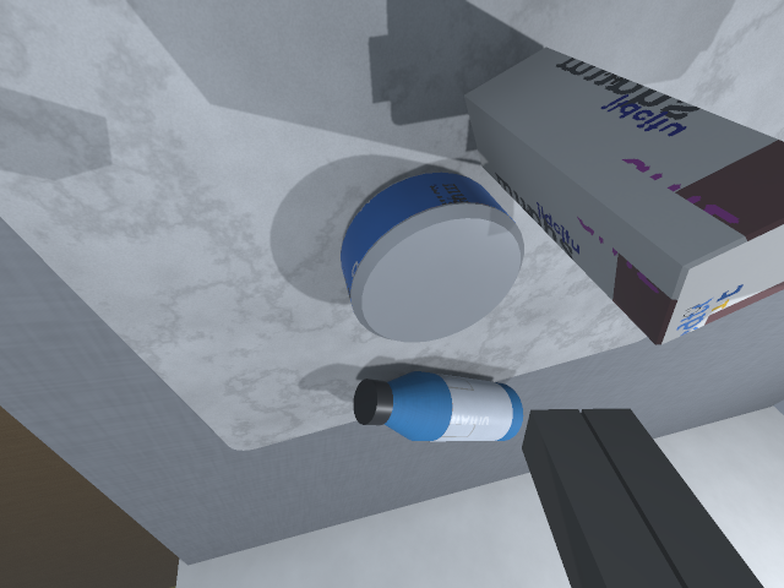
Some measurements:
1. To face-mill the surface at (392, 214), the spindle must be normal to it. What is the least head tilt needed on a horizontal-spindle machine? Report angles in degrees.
0
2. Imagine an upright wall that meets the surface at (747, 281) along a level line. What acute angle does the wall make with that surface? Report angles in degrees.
90
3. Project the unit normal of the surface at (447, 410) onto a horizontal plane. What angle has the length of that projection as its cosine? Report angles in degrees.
38
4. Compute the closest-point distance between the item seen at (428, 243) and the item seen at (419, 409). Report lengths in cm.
5.7
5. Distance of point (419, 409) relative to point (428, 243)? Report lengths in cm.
14.1
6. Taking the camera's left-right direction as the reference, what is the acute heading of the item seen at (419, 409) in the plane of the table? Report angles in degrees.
34
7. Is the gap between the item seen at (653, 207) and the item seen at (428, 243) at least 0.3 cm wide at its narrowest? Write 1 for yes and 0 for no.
1
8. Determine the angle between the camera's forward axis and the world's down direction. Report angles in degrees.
48
